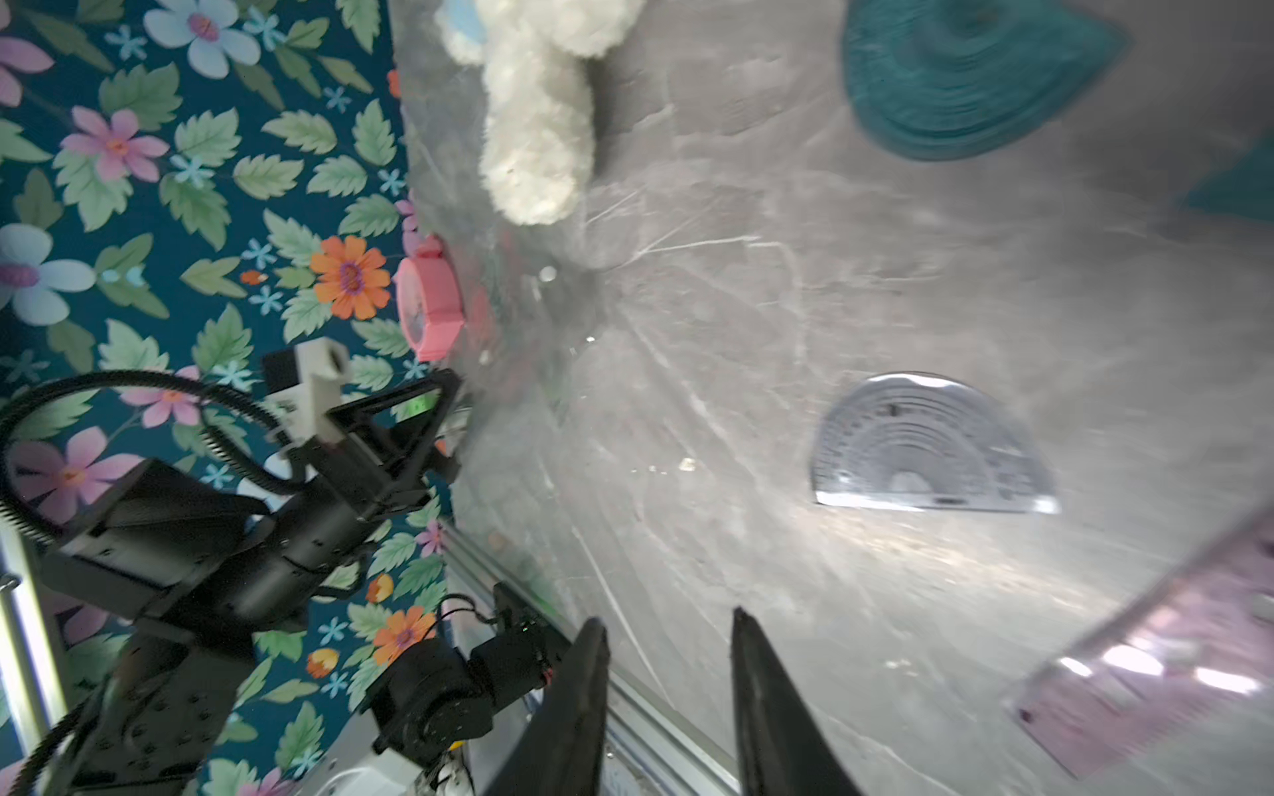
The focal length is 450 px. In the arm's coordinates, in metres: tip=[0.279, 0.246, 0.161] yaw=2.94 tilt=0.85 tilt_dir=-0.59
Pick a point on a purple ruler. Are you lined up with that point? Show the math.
Purple ruler: pixel (1183, 656)
Where the gripper would land if lowered straight down: (912, 467)
Gap right in the picture ≈ 0.085 m
Gap up in the picture ≈ -0.041 m
Picture right, in the arm's axes = (cos(yaw), sin(yaw)) = (cos(2.94), sin(2.94)) = (-0.980, 0.200)
Picture up, in the arm's axes = (-sin(yaw), cos(yaw)) = (-0.200, -0.980)
Move = gap right * picture right + gap up * picture up = 0.085 * (-0.980, 0.200) + (-0.041) * (-0.200, -0.980) = (-0.075, 0.057) m
New position = tip + move = (0.279, 0.246) + (-0.075, 0.057) = (0.204, 0.303) m
Length of the move = sqrt((-0.075)^2 + 0.057^2) = 0.094 m
Lined up (within 0.02 m)? 0.094 >= 0.02, so no
